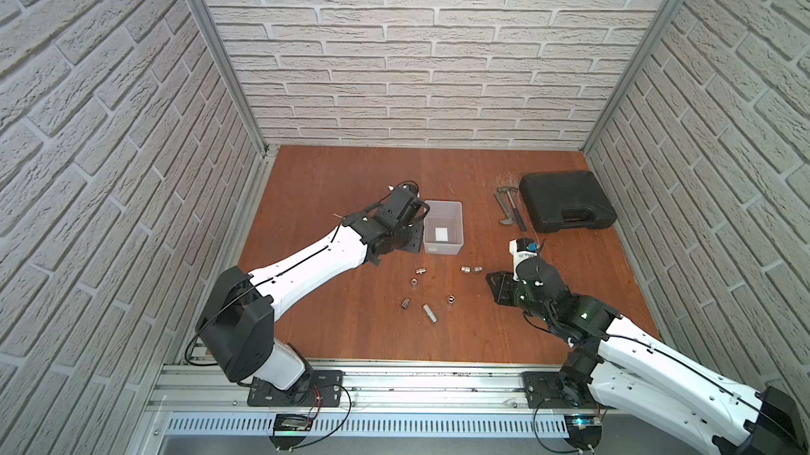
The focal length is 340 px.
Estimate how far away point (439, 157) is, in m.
1.22
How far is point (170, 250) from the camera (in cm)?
79.0
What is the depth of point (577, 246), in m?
0.99
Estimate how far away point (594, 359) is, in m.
0.66
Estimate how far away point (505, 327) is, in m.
0.85
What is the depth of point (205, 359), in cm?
81.9
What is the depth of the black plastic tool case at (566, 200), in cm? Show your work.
Endpoints: (526, 203), (607, 196)
True size ≈ 24.8 cm
Apparent size = √((607 - 526)² + (203 - 196)²) = 81 px
Depth = focal length × true size / apparent size = 340 × 24.8 / 81 = 104.1 cm
